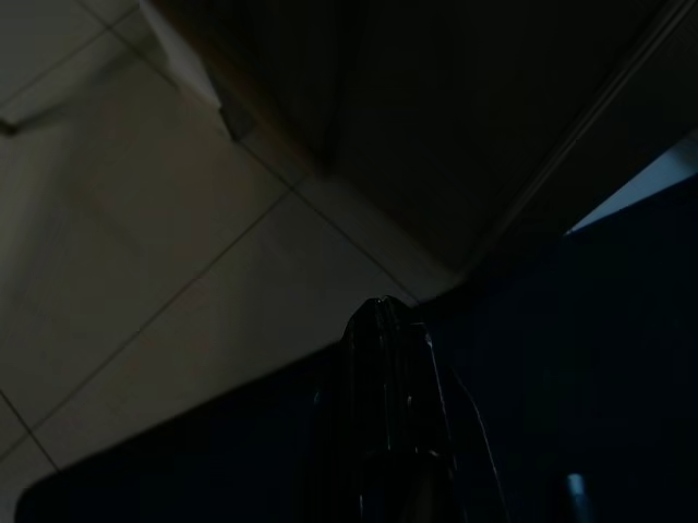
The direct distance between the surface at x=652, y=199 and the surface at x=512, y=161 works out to 0.530 m.
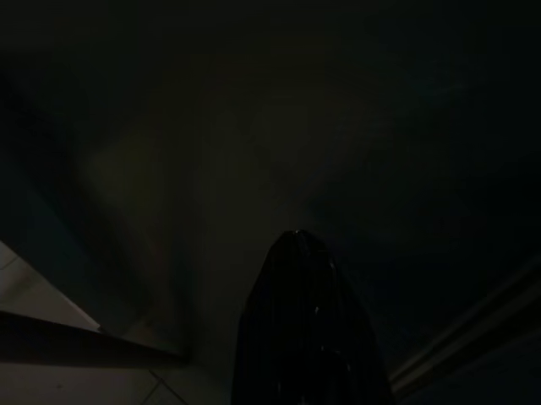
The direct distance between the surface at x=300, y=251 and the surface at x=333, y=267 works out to 0.010 m.
